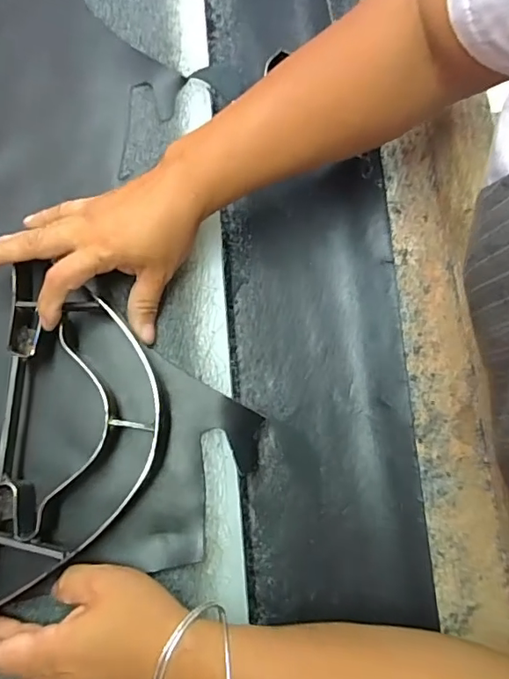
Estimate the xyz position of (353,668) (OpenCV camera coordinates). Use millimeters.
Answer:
(55, 182, 297)

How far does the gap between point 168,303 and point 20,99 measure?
0.237 metres

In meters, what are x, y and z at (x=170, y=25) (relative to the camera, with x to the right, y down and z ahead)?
(-0.076, -0.285, 0.468)

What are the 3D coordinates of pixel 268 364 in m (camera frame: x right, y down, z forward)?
(0.012, 0.021, 0.446)

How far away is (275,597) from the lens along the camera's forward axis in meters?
0.413

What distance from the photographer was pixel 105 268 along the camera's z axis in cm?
37.2

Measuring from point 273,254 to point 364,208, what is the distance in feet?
0.286

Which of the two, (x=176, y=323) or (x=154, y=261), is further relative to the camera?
(x=176, y=323)

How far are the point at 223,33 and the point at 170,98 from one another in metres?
0.112

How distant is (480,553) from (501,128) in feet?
0.998

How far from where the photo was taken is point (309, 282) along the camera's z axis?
0.457 meters

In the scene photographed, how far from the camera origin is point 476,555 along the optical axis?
40.4 centimetres

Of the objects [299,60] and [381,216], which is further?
[381,216]

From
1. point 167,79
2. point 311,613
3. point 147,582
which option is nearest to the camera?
point 147,582

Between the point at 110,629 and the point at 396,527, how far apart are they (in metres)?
0.218

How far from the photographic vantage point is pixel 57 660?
1.045ft

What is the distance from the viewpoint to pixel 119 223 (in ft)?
1.221

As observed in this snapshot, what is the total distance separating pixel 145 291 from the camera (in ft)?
1.284

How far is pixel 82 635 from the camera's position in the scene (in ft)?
1.035

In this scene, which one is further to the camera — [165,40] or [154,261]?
[165,40]

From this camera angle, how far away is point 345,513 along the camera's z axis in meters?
0.416

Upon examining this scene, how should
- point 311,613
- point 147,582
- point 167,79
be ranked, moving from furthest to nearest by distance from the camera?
point 167,79
point 311,613
point 147,582

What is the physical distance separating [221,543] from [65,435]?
14.3 cm
